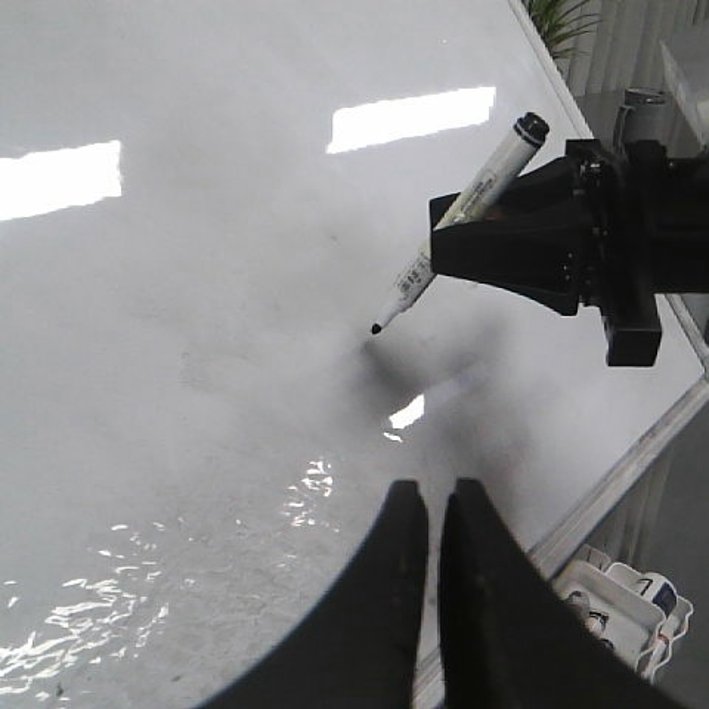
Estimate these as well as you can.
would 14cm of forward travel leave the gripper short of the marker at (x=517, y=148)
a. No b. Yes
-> b
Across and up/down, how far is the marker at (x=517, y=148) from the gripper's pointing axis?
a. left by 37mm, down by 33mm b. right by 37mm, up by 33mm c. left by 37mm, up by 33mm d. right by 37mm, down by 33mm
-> b
